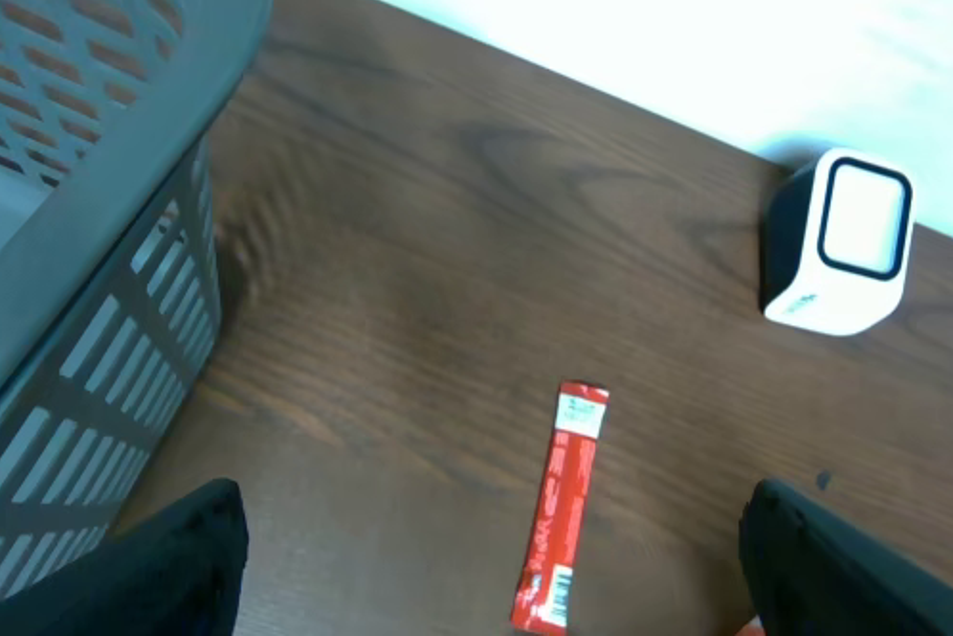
**Question:** To centre the white barcode scanner by extending the frame, which side should I extend, right or left?
**Answer:** Right

**Question:** If this photo were printed on thin paper, held up to a light and viewed from the back, on which side would the basket at 64,52 be: right or left?
**Answer:** Right

**Question:** In the camera view, is neither 'the gripper is right of the white barcode scanner' nor 'the white barcode scanner is left of the gripper' false?
**Answer:** No

